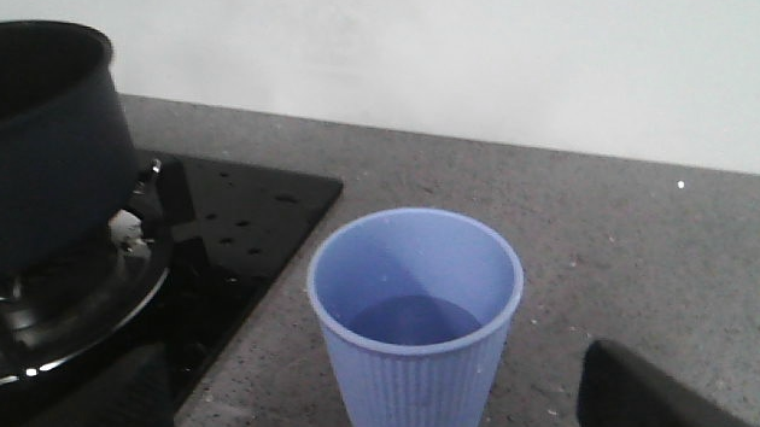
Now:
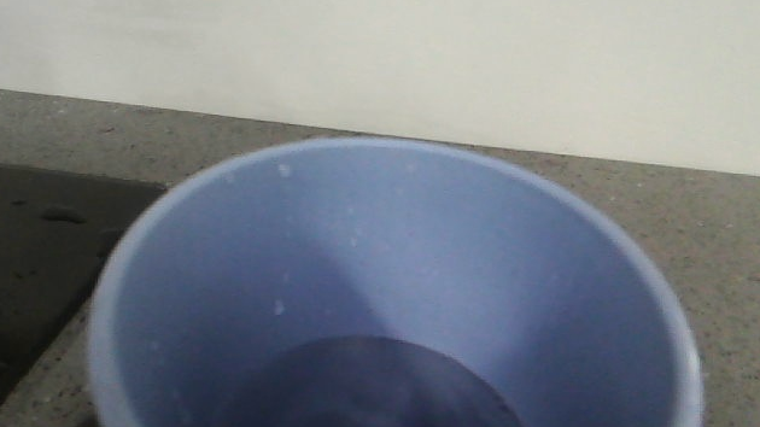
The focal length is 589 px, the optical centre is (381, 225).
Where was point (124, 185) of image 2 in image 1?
[318, 179]
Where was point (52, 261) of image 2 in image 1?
[283, 224]
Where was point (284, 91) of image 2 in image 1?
[419, 111]
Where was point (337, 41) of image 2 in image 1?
[456, 78]
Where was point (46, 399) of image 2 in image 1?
[285, 293]
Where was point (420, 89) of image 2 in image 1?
[516, 110]
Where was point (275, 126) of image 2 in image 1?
[413, 135]
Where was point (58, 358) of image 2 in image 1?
[289, 275]
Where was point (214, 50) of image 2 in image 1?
[374, 84]
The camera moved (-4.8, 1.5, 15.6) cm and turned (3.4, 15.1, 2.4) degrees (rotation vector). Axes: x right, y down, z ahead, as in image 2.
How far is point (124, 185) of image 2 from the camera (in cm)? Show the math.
Match in image 1: (318, 179)
Lens distortion: small
Corrected for the turn = (318, 179) rotated by (-3.4, -15.1, -2.4) degrees = (152, 219)
Disparity in y = 219 - 185 = 34 px
Pixels from centre = 219 - 225 = -6 px
Depth = (focal length * move down - pixels from centre * move ahead) / disparity = (589 * 1.5 - (-6) * 15.6) / 34 = (883.5 - (-93.6)) / 34 = 977.1 / 34 = 28.7 cm
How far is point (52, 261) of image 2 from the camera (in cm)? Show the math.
Match in image 1: (283, 224)
Lens distortion: small
Corrected for the turn = (283, 224) rotated by (-3.4, -15.1, -2.4) degrees = (112, 269)
Disparity in x = 112 - 52 = 60 px
Pixels from centre = 112 - 381 = -269 px
Depth = (focal length * move right - pixels from centre * move ahead) / disparity = (589 * (-4.8) - (-269) * 15.6) / 60 = (-2827.2 - (-4196.4)) / 60 = 1369.2 / 60 = 22.8 cm
